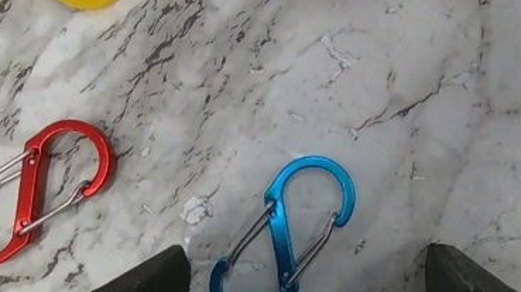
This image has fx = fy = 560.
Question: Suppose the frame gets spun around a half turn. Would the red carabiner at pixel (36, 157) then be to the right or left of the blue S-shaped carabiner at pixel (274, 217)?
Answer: right

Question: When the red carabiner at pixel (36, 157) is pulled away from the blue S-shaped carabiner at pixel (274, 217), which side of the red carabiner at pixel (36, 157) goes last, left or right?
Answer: right

